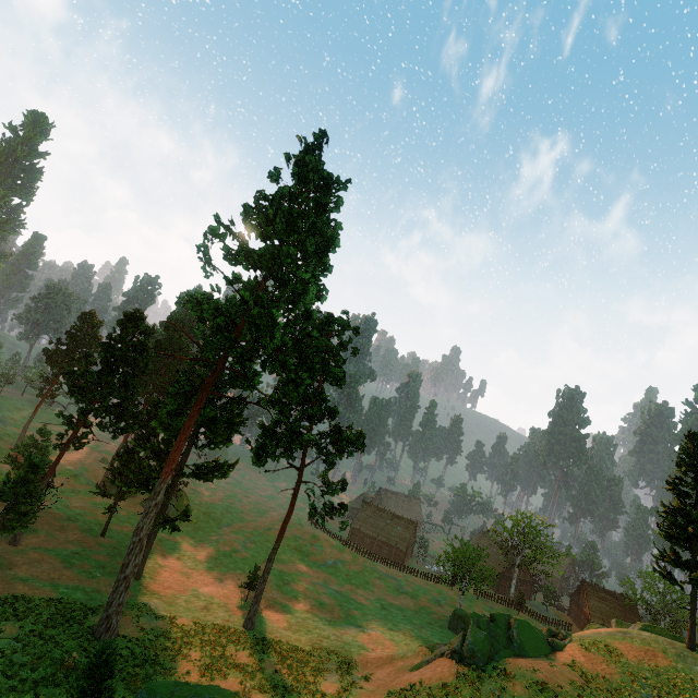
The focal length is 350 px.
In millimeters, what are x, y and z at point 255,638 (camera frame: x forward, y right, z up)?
(29484, -7878, -24463)

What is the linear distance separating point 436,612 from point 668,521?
3328cm

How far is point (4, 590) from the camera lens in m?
26.0

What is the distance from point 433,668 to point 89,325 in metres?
64.4

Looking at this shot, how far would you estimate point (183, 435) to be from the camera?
2819 centimetres

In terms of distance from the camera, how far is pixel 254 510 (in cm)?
6931

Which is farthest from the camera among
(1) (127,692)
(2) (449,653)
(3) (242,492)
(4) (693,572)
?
(3) (242,492)

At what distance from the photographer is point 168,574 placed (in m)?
38.0

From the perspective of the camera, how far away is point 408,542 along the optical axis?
230ft

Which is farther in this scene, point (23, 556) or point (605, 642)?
point (23, 556)

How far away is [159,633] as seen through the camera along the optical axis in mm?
26609

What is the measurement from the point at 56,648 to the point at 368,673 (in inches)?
861

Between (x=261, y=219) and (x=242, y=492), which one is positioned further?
(x=242, y=492)

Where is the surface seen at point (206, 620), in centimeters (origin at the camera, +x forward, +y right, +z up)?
(3044, -1241, -2364)

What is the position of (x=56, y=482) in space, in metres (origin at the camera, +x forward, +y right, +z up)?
(51.50, -43.21, -19.71)

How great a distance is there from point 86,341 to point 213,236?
47056mm

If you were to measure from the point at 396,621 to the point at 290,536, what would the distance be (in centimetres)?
2448

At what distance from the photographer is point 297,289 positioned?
2756 cm

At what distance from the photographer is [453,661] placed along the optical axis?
23.0 meters

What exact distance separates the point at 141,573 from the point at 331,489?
2114 centimetres

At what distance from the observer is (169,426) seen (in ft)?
113

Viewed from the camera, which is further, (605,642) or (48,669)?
(605,642)

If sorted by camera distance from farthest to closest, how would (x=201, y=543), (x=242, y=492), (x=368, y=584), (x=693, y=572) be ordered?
(x=242, y=492) > (x=368, y=584) > (x=201, y=543) > (x=693, y=572)
